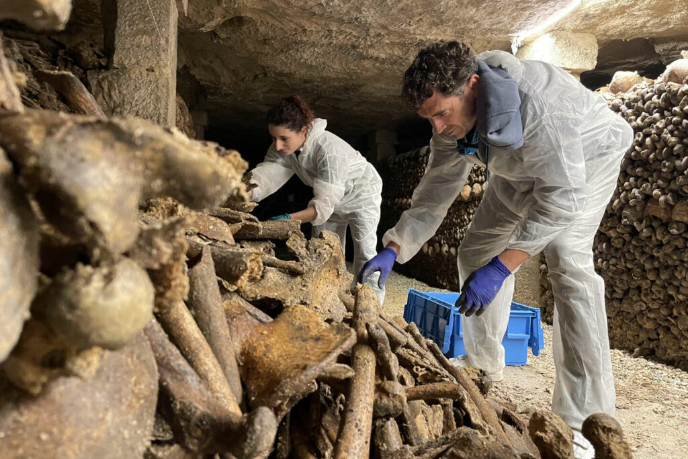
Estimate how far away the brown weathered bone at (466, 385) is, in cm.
110.4
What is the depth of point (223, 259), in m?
0.69
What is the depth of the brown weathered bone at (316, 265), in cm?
111.9
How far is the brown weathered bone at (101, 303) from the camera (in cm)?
33.1
